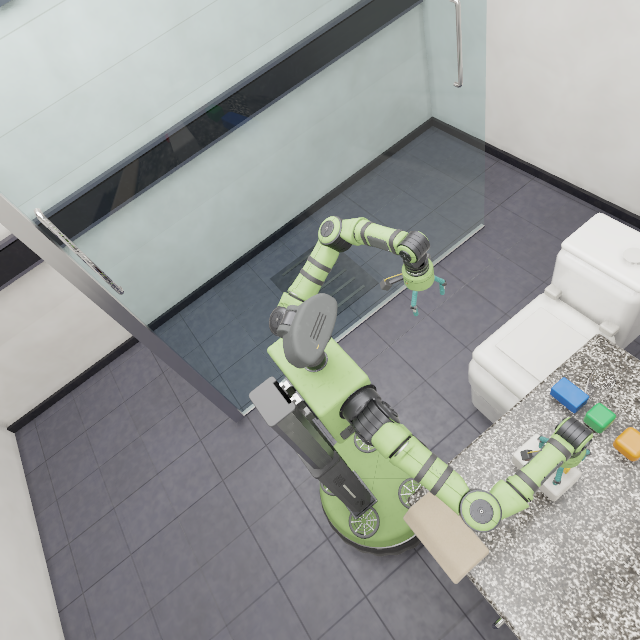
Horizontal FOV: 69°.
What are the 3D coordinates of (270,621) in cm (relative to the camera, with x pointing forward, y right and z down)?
(212.7, -22.6, 137.5)

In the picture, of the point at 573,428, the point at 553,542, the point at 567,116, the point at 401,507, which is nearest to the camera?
the point at 573,428

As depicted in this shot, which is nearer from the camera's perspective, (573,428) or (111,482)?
(573,428)

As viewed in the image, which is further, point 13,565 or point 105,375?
point 105,375

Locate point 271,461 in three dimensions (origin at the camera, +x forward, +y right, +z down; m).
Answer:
(2.540, -0.264, 0.770)

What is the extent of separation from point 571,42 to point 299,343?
2341 millimetres

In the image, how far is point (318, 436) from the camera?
1.41 meters

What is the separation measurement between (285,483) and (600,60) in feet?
8.63

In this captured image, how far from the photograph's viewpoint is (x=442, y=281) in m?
1.29

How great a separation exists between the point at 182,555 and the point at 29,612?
74.4 cm

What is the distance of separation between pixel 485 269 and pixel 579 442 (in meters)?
1.92

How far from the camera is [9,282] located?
2526mm

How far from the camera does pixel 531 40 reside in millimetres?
2509

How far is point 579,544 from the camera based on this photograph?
1227 mm

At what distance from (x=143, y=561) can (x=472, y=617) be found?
163.5cm

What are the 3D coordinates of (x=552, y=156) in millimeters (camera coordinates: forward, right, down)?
(2903, 1446, -1017)

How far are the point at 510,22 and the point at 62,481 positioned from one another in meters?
3.70

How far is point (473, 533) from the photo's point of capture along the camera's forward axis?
129.3 centimetres

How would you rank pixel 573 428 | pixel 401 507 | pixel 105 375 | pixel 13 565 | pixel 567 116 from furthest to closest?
1. pixel 105 375
2. pixel 567 116
3. pixel 13 565
4. pixel 401 507
5. pixel 573 428

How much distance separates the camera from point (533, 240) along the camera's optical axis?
2.84 m

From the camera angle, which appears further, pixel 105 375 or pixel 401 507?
pixel 105 375

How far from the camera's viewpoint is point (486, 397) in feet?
6.72

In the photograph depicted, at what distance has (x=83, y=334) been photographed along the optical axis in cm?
303.0
